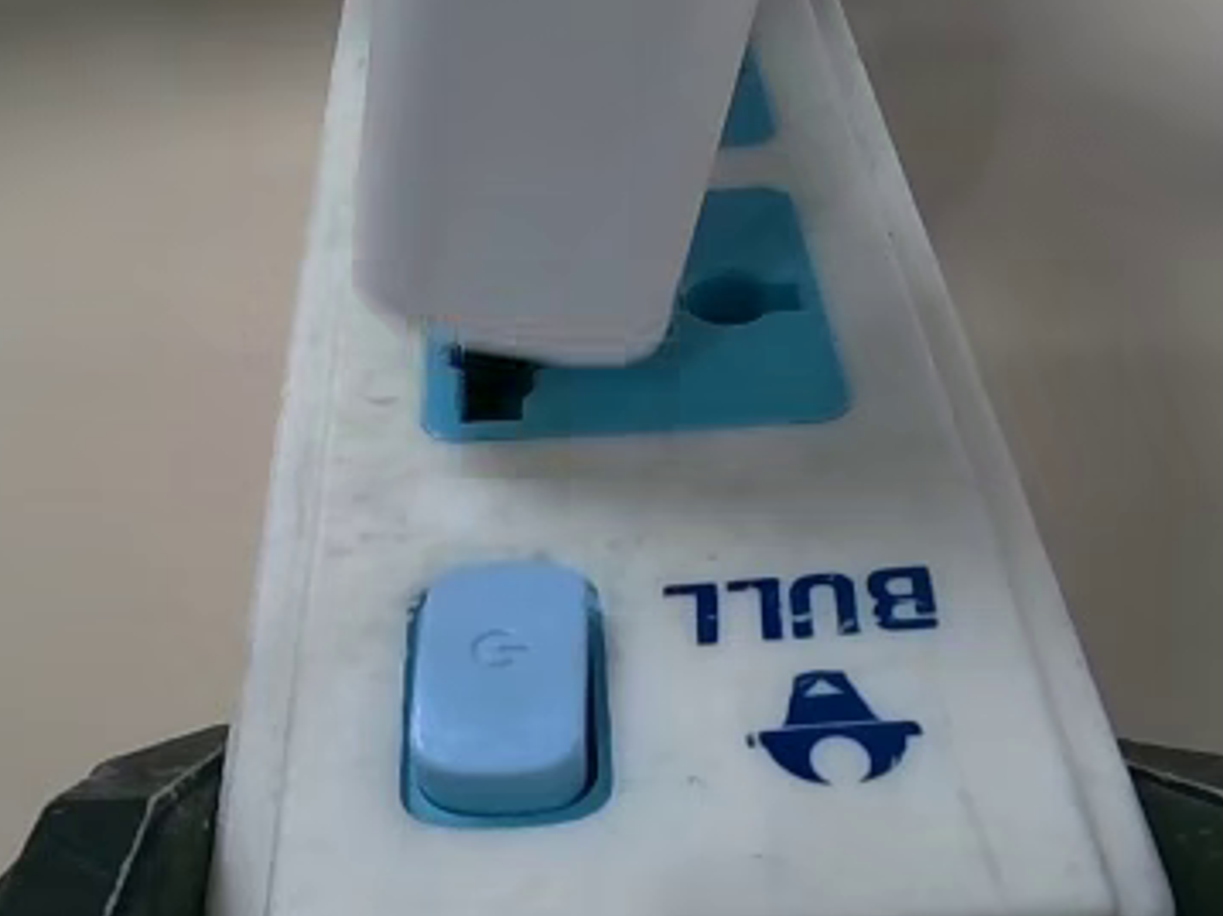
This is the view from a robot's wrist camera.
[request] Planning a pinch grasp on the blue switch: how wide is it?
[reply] 1.0 cm
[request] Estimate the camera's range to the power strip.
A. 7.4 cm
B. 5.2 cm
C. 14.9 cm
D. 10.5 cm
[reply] A
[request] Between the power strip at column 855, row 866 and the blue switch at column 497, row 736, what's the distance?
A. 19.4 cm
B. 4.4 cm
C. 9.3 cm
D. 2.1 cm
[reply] D
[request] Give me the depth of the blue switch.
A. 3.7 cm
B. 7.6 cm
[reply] B
